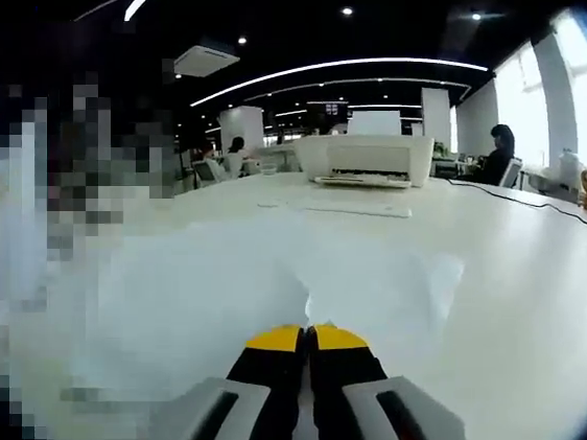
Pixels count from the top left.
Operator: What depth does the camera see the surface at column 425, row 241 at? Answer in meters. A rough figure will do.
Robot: 0.23 m
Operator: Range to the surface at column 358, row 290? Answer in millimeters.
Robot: 159 mm
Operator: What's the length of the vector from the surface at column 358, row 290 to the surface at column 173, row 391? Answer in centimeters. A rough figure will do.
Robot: 15 cm
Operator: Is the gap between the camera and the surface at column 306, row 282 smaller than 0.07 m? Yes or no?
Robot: No
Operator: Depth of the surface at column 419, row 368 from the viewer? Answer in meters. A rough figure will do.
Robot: 0.08 m
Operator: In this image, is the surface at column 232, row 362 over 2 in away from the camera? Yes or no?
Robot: Yes
